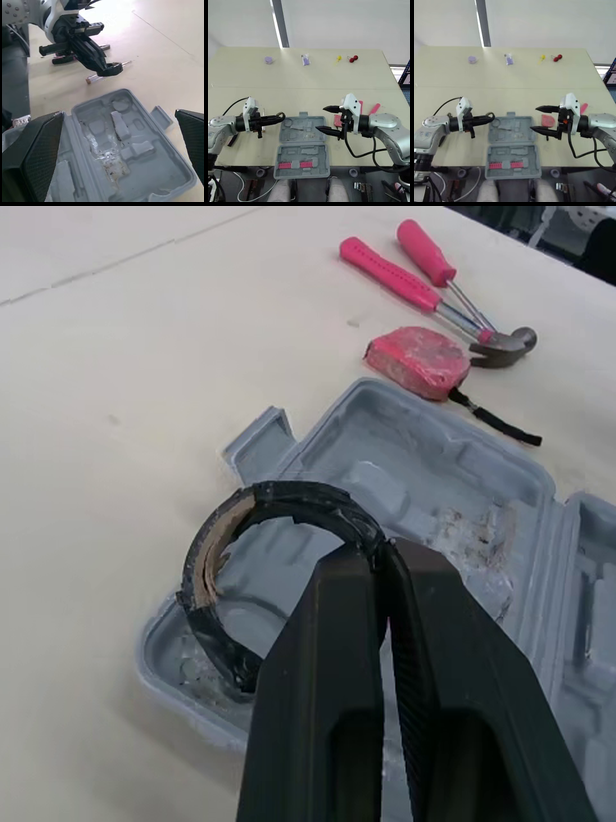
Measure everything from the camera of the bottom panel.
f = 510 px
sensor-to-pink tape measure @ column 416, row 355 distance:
11.7 in
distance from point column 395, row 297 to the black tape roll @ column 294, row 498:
12.3 in
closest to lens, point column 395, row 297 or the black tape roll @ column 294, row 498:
the black tape roll @ column 294, row 498
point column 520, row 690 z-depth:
2.4 in
